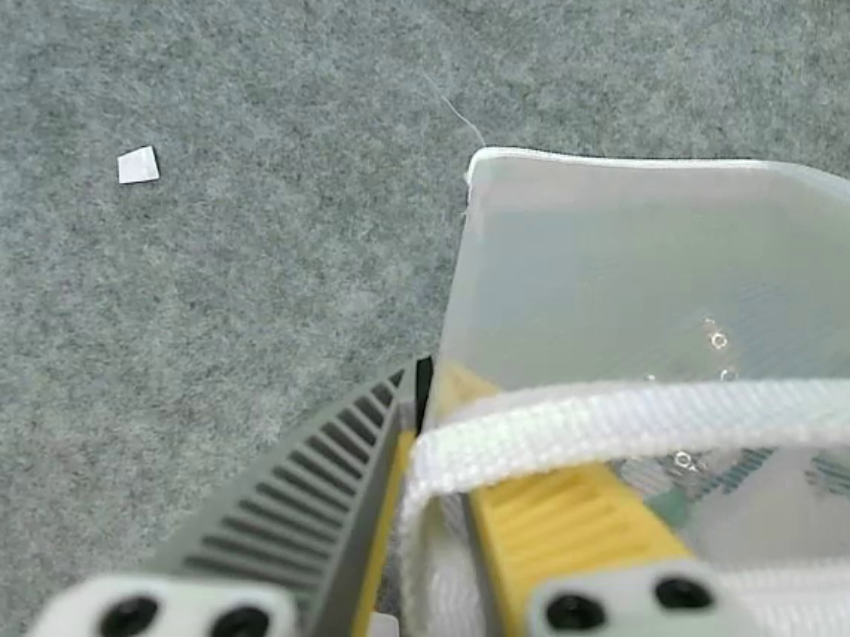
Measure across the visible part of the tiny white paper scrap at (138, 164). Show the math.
Real size: about 1.4 cm
Opposite edges: (118, 167), (156, 163)
Apparent size = sqrt((156 - 118)^2 + (167 - 163)^2) = 38 px
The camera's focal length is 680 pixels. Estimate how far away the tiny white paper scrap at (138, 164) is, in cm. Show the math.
Depth = focal length * real size / apparent size = 680 * 1.4 / 38 = 25.1 cm
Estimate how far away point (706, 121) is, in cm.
28.6
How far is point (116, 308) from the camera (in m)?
0.26
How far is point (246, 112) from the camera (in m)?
0.26
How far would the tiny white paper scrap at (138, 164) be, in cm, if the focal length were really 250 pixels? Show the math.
Depth = focal length * real size / apparent size = 250 * 1.4 / 38 = 9.2 cm
